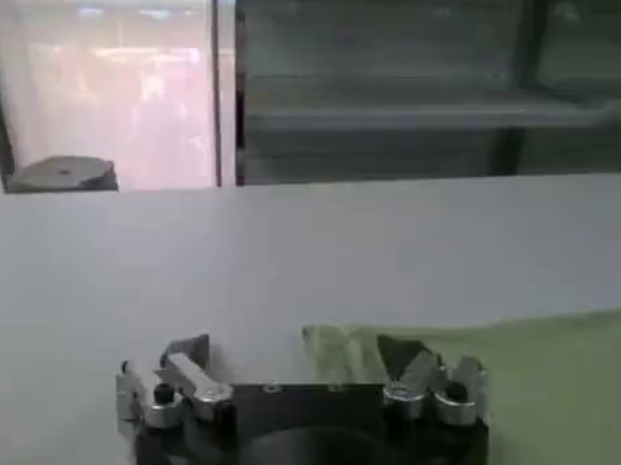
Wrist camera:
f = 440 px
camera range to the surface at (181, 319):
23.9 cm
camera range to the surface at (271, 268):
29.4 cm
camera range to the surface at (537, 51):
137.9 cm
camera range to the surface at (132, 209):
35.6 cm
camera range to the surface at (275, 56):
122.5 cm
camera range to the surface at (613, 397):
21.8 cm
